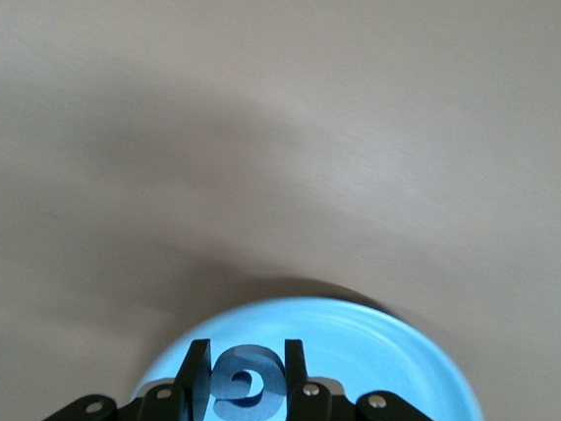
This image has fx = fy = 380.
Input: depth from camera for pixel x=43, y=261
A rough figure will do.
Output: 21 centimetres
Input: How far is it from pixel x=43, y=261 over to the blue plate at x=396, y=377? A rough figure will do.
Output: 21 centimetres
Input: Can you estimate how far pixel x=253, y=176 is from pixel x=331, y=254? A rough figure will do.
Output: 6 centimetres
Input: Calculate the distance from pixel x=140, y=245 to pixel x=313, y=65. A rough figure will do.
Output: 13 centimetres
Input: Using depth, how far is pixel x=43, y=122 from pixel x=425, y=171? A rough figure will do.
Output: 21 centimetres
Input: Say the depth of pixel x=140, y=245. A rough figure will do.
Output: 21 centimetres
